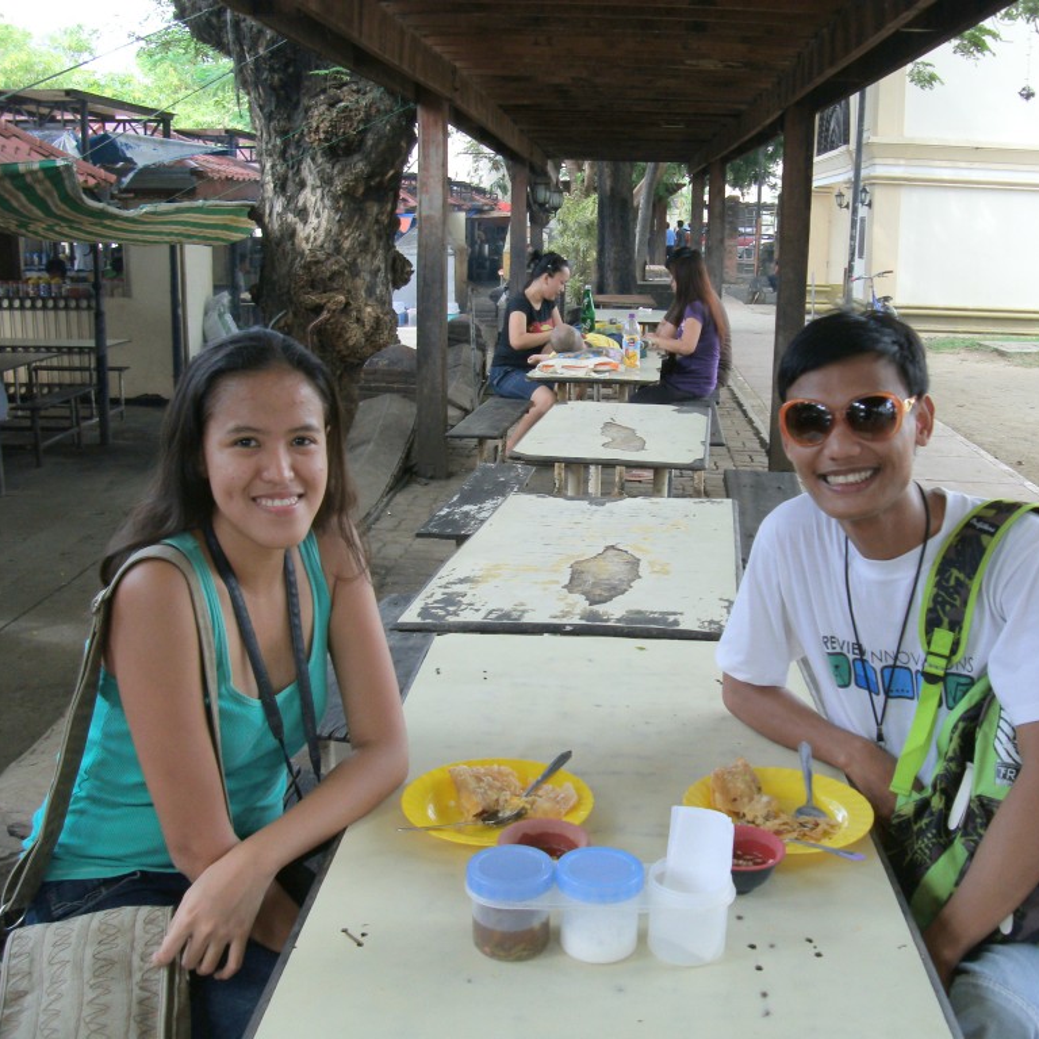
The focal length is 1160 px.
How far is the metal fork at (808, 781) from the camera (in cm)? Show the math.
Edge pixels: (800, 743), (819, 819)
True size parallel to the image plane ≈ 12.1 cm
Size in pixels = √((819 − 800)² + (819 − 743)²) = 78 px
Depth = focal length × true size / size in pixels = 1160 × 12.1 / 78 = 179.9 cm
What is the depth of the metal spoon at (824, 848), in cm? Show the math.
Edge pixels: (785, 845), (863, 854)
True size parallel to the image plane ≈ 10.8 cm
Size in pixels = √((863 − 785)² + (854 − 845)²) = 79 px
Depth = focal length × true size / size in pixels = 1160 × 10.8 / 79 = 158.6 cm
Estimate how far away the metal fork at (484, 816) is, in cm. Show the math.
Edge pixels: (407, 830), (572, 749)
True size parallel to the image plane ≈ 27.4 cm
Size in pixels = √((572 − 407)² + (830 − 749)²) = 184 px
Depth = focal length × true size / size in pixels = 1160 × 27.4 / 184 = 172.7 cm
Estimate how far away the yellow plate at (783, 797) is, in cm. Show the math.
Edge pixels: (708, 775), (857, 846)
True size parallel to the image plane ≈ 25.6 cm
Size in pixels = √((857 − 708)² + (846 − 775)²) = 165 px
Depth = focal length × true size / size in pixels = 1160 × 25.6 / 165 = 180.0 cm
